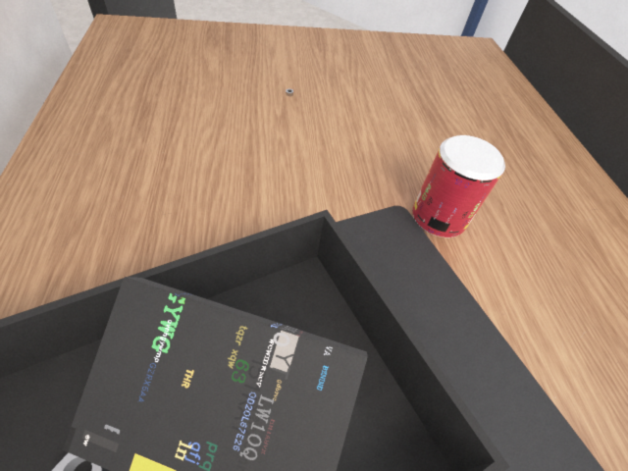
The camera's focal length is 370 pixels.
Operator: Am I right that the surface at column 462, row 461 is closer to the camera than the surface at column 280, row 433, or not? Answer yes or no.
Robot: no
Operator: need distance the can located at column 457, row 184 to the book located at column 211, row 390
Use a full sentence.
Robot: Between the can located at column 457, row 184 and the book located at column 211, row 390, the distance is 0.322 metres.
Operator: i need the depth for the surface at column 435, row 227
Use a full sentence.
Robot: The surface at column 435, row 227 appears at a camera distance of 0.467 metres.
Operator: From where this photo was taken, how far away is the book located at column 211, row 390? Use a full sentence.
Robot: The book located at column 211, row 390 sits 0.242 metres from the camera.
